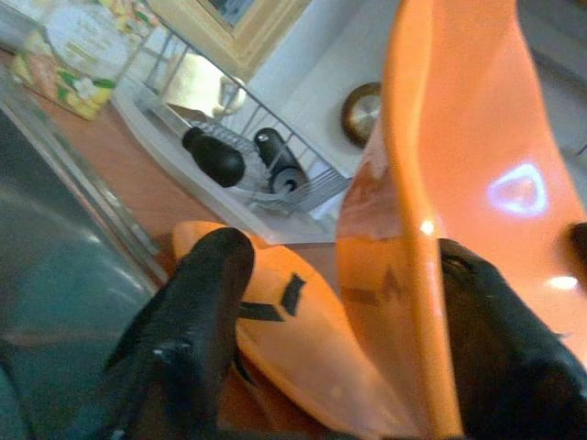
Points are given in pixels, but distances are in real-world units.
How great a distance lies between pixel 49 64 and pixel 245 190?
0.755 ft

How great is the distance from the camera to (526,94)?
16.2 centimetres

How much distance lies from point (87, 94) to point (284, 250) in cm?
24.6

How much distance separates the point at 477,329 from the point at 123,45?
0.39 meters

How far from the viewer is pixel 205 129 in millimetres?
517

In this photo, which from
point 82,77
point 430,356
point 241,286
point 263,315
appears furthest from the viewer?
point 82,77

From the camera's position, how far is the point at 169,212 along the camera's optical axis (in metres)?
0.33

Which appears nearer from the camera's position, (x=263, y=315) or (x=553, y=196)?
(x=553, y=196)

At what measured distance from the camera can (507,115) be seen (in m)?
0.17

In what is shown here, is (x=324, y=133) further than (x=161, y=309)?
Yes

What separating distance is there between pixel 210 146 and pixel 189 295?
1.167 ft

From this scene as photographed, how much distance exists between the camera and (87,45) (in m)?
0.33

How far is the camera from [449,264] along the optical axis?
0.253ft

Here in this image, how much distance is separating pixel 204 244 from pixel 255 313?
189 millimetres

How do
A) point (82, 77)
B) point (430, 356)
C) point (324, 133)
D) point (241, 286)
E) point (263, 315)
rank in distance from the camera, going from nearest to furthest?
1. point (430, 356)
2. point (241, 286)
3. point (263, 315)
4. point (82, 77)
5. point (324, 133)

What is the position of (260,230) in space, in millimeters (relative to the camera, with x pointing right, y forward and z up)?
(-38, 401, -12)

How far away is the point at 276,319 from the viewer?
0.28 meters

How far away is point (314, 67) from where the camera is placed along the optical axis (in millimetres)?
878

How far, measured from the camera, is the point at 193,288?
69 millimetres

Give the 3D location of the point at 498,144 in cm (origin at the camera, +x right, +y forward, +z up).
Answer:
(9.4, 17.0, 3.5)

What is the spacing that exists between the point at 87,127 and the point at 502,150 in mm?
352

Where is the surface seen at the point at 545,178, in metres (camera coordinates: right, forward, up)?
(0.125, 0.183, 0.020)

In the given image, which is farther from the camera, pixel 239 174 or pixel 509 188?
pixel 239 174
